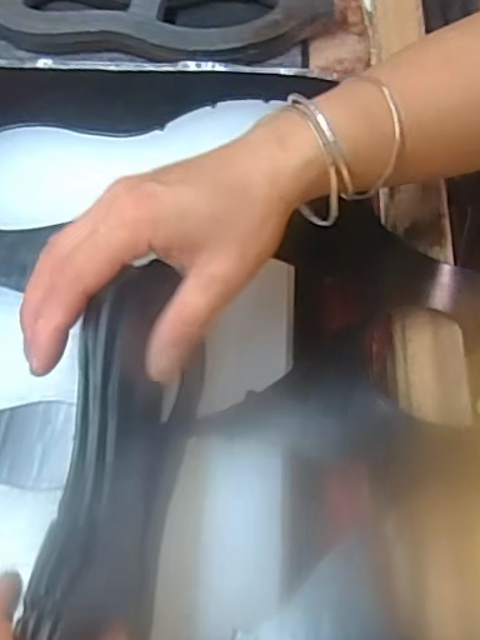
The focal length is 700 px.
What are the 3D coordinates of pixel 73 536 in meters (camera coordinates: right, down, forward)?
(-0.056, 0.073, 0.258)

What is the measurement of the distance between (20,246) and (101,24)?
7.70 inches

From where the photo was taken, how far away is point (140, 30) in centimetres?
48.4

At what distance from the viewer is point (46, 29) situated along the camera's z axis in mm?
494

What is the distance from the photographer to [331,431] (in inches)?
13.14

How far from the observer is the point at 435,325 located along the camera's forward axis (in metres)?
0.387

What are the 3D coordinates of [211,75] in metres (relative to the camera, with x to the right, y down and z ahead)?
(-0.018, -0.156, 0.436)

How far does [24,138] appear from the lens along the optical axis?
42.8cm

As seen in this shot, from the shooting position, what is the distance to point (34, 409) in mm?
357

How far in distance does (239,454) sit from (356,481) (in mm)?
55

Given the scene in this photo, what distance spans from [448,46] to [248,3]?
23.6cm

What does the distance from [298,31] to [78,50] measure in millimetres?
161

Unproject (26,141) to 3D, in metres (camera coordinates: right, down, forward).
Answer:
(-0.128, -0.109, 0.428)

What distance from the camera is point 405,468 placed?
12.76 inches

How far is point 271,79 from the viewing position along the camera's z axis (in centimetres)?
43.3

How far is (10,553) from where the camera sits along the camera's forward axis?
1.102 feet

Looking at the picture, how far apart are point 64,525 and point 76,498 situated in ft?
0.033

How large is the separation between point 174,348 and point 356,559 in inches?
4.76
